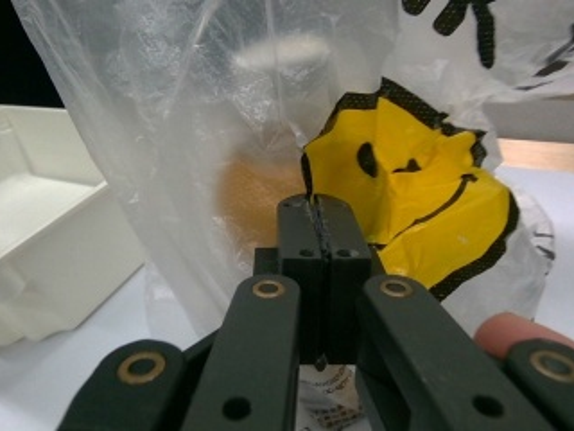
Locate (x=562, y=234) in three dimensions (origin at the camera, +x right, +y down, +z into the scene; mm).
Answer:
(190, 13, 267)

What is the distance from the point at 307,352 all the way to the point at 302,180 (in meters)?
0.049

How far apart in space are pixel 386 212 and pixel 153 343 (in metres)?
0.078

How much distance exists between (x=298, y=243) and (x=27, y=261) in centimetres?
19.2

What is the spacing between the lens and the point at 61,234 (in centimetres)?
22.7

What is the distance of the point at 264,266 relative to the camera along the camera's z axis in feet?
0.307

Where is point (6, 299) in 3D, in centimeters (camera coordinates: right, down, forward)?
(-15.4, 4.6, 21.3)

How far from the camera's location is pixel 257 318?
0.215 feet

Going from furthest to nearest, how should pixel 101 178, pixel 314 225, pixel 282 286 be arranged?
1. pixel 101 178
2. pixel 314 225
3. pixel 282 286

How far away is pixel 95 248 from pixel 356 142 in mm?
210

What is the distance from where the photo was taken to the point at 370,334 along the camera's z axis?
0.071 meters

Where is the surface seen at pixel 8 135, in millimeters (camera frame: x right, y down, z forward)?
(-319, -91, 443)

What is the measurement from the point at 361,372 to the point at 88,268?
0.227m

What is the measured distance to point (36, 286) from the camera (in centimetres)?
22.3

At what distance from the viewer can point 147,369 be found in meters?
0.058

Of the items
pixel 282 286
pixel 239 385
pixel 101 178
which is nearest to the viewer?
pixel 239 385

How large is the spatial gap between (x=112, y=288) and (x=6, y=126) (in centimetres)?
29.6

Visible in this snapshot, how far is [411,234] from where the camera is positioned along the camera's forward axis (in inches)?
4.36

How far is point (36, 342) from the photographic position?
0.254 m

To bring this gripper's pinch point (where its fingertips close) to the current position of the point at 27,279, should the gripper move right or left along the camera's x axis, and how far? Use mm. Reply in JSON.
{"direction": "left", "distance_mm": 154}

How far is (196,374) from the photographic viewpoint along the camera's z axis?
0.063 metres

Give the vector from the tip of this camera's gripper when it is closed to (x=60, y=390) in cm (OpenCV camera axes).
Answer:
(-13.8, 9.3, 10.8)

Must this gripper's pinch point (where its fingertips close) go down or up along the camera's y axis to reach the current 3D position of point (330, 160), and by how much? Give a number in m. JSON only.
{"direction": "up", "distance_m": 0.022}

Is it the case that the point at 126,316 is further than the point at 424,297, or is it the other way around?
the point at 126,316

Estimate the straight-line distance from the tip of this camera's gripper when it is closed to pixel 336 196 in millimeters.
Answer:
14

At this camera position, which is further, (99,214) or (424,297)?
(99,214)
